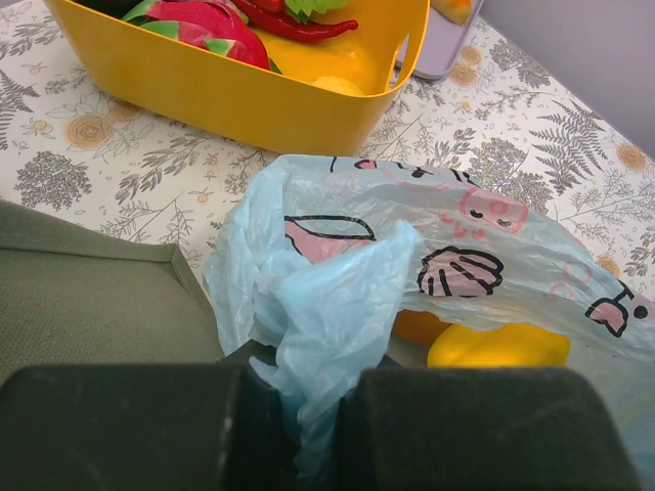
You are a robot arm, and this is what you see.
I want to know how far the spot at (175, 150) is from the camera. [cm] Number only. 38.5
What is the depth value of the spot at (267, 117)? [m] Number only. 0.337
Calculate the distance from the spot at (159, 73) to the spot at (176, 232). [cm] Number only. 13.2
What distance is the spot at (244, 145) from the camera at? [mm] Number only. 401
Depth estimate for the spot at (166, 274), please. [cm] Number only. 29.7
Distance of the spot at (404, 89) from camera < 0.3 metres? No
